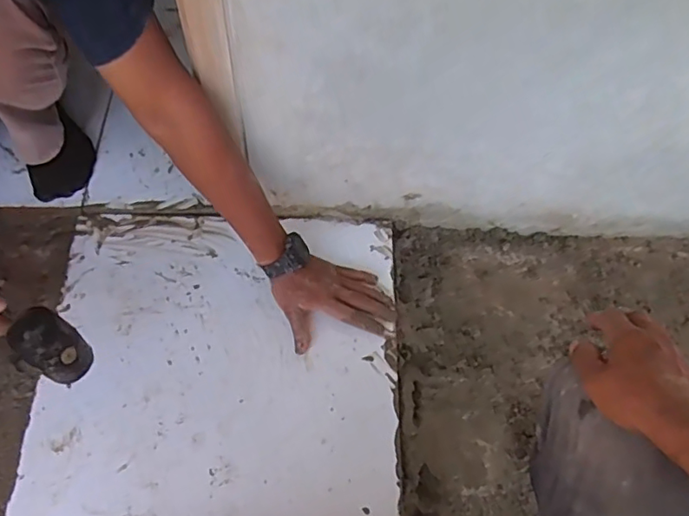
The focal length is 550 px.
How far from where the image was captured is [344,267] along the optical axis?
83.9cm

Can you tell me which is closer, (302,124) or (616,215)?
(302,124)

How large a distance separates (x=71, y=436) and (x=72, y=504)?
0.088m

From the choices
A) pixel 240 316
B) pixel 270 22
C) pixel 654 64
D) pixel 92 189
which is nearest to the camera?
pixel 270 22

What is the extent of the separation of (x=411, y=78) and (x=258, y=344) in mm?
400

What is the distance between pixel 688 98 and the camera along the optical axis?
0.745 m

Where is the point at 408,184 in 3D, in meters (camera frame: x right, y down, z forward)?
(0.092, -0.106, 0.846)

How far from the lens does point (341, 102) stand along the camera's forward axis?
709 mm

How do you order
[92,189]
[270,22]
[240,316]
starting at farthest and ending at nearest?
[92,189] > [240,316] > [270,22]

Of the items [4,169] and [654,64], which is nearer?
[654,64]

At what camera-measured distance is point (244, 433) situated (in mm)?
709

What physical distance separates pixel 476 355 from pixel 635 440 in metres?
0.372

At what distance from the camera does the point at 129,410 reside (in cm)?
71.7

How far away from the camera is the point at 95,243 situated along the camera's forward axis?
858 millimetres

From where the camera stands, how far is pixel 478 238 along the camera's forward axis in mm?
947

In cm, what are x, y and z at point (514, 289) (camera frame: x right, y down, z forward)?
(26.7, 5.3, 90.1)

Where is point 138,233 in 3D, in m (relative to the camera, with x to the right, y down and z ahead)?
(-0.329, -0.037, 0.871)

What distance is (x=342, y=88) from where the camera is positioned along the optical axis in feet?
2.267

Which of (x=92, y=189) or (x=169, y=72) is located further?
(x=92, y=189)

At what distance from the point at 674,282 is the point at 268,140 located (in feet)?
2.230

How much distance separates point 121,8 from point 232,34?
11.4 cm

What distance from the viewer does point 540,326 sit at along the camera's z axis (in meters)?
0.865

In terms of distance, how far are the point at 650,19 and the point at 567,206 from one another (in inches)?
12.51
